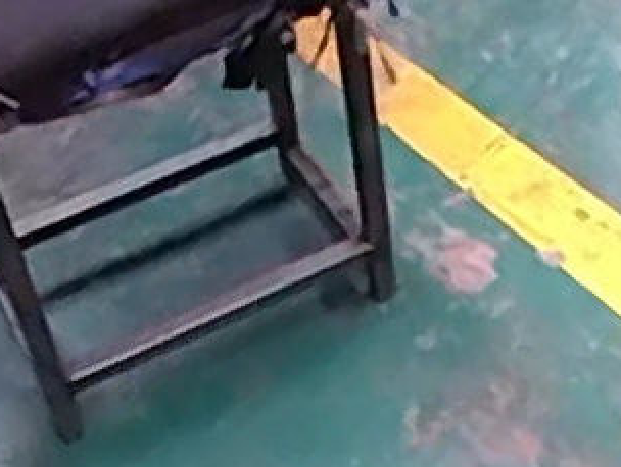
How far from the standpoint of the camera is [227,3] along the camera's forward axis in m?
1.168

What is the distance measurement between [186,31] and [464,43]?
2.580 ft

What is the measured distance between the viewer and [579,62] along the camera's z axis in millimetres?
1800

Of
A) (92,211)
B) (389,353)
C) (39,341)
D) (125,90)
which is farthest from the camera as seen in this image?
(92,211)

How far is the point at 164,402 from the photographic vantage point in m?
1.455

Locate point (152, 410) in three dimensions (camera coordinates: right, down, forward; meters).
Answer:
(-0.172, 0.193, 1.448)

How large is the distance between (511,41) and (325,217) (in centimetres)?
40.5

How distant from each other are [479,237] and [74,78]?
25.55 inches

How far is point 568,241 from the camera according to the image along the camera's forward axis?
5.100 ft

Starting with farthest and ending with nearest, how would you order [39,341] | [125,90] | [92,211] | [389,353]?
1. [92,211]
2. [389,353]
3. [39,341]
4. [125,90]

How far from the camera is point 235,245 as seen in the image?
64.60 inches

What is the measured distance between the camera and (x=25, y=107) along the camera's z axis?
1086mm

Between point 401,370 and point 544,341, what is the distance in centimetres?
16.5

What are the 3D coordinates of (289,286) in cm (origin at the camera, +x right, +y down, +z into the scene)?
(-2.4, 6.0, 149.3)

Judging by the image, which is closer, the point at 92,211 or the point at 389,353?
the point at 389,353

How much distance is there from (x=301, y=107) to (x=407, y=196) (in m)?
0.173

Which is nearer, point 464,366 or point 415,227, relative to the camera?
point 464,366

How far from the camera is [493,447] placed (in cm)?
138.1

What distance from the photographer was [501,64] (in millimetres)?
1814

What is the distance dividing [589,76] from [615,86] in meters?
0.039

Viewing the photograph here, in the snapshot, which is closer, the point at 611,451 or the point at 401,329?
the point at 611,451

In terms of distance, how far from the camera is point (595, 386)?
1.419 metres

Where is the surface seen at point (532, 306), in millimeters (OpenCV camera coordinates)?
(253, 84, 1506)
